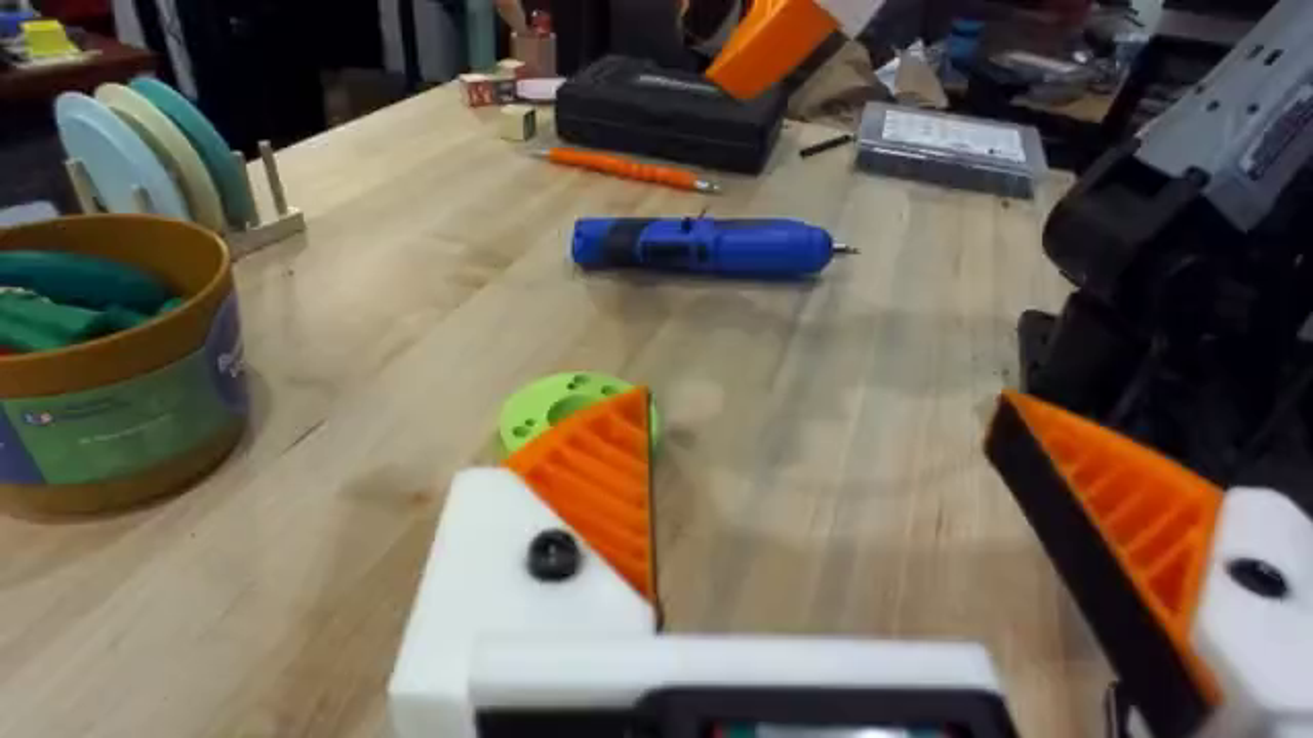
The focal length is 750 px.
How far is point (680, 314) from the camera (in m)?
0.546
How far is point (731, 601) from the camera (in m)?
0.344
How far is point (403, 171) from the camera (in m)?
0.726
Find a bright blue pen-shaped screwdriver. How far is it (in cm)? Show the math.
Location: (702, 244)
Edge pixels: (713, 218), (713, 277)
Size in the image = 277 - 218 = 59 px
Real size ≈ 4.6 cm
Depth = focal length × real size / size in the image = 750 × 4.6 / 59 = 58.5 cm
